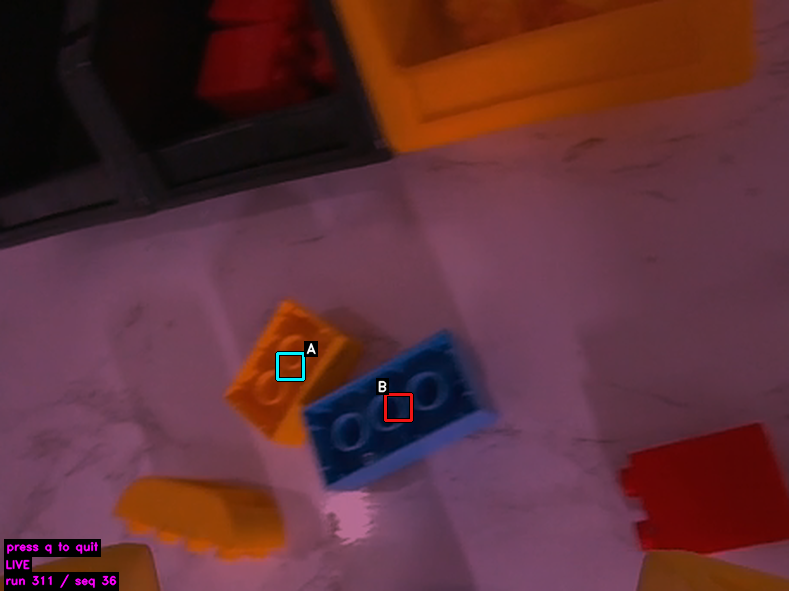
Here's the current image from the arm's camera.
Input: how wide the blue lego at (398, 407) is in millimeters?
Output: 35 millimetres.
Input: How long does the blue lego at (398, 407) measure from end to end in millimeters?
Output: 66 millimetres.
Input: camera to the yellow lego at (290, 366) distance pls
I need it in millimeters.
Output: 260 millimetres.
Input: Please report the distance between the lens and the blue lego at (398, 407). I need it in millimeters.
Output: 237 millimetres.
